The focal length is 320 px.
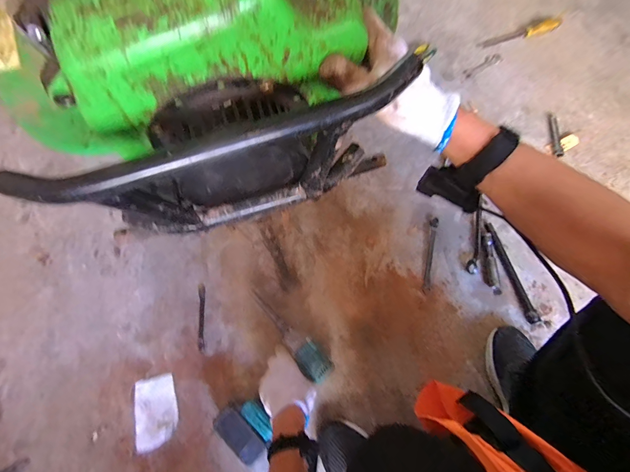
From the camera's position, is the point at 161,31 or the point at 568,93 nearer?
the point at 161,31

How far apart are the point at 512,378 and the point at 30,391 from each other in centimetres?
102.2

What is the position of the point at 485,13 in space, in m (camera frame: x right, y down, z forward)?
(0.642, -0.839, 1.188)

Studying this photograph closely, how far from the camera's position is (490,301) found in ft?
2.501

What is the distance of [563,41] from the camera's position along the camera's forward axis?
1.118 metres

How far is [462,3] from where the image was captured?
3.854 feet

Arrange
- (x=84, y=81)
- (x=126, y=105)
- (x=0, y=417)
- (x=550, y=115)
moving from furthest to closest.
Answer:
1. (x=550, y=115)
2. (x=0, y=417)
3. (x=126, y=105)
4. (x=84, y=81)

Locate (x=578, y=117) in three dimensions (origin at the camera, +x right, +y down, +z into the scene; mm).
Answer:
(833, -376, 995)

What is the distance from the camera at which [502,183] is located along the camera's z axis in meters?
0.331

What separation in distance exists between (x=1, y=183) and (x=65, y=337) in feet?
2.017

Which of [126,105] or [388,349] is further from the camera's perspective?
[388,349]

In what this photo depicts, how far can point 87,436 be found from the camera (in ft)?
2.123

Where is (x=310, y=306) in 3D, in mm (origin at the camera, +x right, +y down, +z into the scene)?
(-11, 167, 753)

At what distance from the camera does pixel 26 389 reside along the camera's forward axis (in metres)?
0.665

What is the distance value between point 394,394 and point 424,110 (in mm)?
611

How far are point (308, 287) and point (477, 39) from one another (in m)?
1.143

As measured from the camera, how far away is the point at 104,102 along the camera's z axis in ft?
0.866

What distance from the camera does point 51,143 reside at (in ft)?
1.635

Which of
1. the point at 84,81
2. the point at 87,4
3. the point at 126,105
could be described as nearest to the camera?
the point at 87,4

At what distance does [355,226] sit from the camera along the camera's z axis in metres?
0.835

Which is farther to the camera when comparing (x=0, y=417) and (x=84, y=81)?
(x=0, y=417)

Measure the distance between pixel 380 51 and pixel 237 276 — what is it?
602mm

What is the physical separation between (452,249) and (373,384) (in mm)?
384
